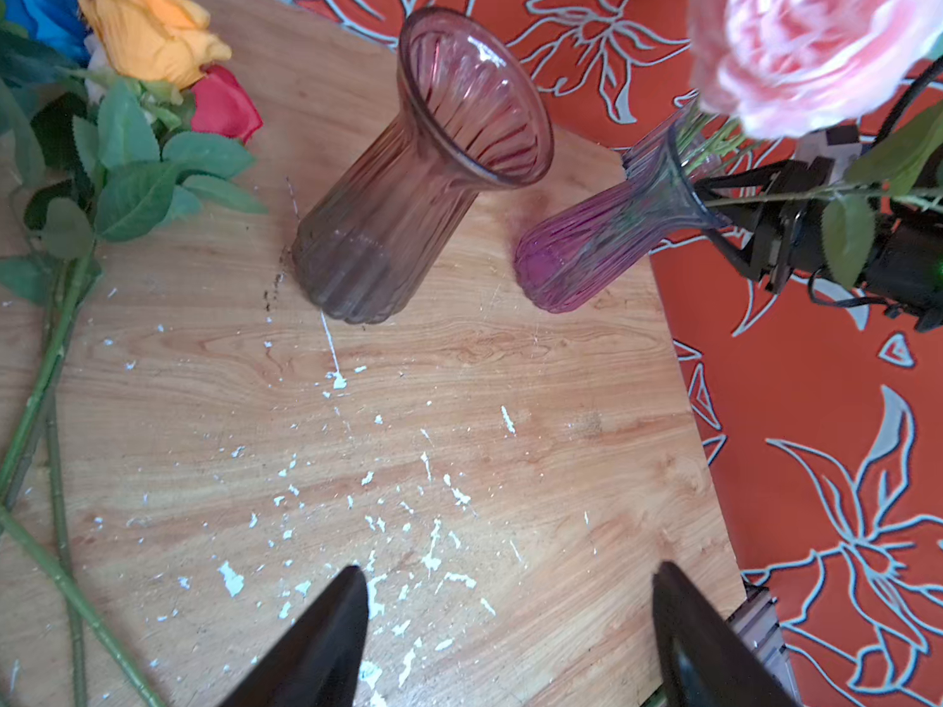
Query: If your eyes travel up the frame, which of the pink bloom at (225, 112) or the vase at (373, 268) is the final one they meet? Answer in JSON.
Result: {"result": "the pink bloom"}
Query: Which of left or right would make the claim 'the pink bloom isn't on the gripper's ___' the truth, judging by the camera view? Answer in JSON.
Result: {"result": "right"}
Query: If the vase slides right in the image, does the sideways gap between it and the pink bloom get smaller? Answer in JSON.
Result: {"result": "no"}
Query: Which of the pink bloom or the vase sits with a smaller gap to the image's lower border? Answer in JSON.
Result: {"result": "the vase"}
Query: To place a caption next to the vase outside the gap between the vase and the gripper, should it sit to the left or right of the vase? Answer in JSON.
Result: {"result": "left"}
